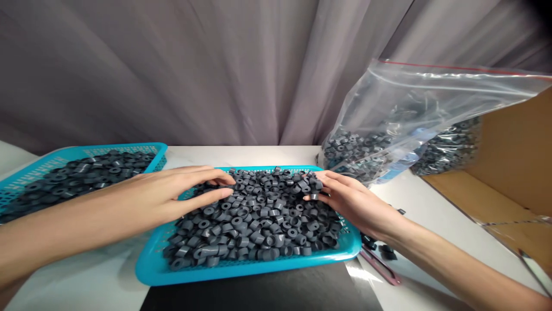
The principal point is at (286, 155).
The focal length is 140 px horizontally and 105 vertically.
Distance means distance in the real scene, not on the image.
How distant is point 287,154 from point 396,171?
278mm

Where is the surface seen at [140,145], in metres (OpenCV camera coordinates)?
(-0.361, -0.034, 0.340)

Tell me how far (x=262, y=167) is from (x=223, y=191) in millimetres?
135

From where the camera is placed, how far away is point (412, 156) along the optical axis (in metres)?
0.305

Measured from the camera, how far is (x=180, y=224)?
0.660 feet

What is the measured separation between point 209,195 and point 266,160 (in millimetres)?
252

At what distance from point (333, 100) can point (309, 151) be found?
199mm

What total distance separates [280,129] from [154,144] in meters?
0.328

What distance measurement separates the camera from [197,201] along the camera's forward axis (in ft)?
0.493

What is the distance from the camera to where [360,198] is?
170 millimetres

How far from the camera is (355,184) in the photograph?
203 mm

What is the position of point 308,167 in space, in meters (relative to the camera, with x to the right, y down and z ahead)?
(0.051, 0.035, 0.307)

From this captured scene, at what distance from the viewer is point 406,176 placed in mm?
408

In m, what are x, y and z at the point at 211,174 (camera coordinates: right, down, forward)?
(-0.094, 0.030, 0.172)

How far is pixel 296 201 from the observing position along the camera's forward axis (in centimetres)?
25.2

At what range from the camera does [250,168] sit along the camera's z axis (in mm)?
301

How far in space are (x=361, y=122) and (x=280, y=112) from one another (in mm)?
238

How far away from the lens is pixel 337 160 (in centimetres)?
29.0
